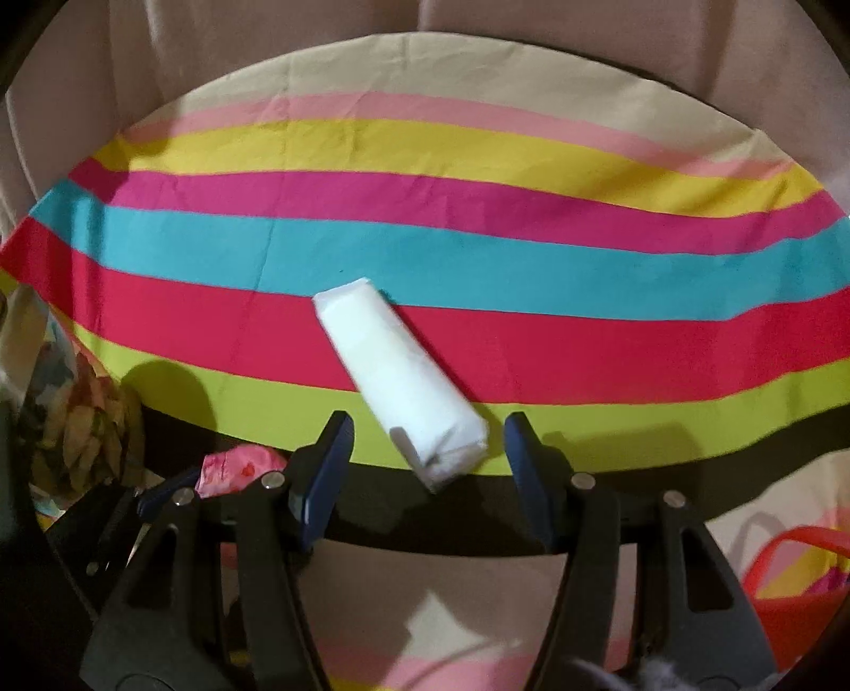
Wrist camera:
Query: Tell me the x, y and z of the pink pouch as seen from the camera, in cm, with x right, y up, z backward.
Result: [-9.8, -7.1, -13.8]
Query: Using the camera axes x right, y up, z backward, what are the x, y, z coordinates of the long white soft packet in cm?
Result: [-1.5, -2.3, -15.8]
